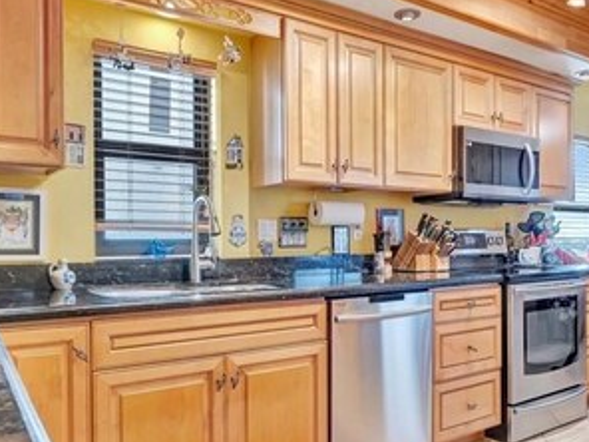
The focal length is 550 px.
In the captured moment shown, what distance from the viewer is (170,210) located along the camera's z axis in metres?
2.72

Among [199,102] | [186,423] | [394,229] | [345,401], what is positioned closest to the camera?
[186,423]

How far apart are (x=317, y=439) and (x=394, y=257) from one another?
1286 mm

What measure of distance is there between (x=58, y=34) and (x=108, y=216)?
822 millimetres

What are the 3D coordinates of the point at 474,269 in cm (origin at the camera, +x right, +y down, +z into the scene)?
(113, 30, 341)

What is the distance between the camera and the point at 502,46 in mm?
3326

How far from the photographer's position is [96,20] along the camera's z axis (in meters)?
2.47

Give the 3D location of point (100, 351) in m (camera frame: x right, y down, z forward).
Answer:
(-0.64, 0.43, 1.85)

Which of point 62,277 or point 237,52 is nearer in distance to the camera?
point 62,277

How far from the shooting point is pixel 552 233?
4205mm

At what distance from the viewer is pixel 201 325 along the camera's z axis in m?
2.02

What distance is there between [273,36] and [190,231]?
40.7 inches

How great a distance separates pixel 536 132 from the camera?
3721 millimetres

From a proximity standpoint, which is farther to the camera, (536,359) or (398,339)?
(536,359)

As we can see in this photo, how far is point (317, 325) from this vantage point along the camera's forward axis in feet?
7.54

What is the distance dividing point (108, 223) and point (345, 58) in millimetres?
1433

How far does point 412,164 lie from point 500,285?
82 centimetres

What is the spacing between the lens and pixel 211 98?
2.82 m

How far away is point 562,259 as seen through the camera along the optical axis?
4.12 m

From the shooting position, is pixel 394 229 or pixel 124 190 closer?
pixel 124 190

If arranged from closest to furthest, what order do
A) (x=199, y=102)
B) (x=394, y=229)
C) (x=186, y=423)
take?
(x=186, y=423), (x=199, y=102), (x=394, y=229)

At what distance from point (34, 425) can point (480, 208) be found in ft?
11.8

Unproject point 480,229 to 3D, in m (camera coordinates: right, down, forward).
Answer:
(1.30, 0.06, 3.82)
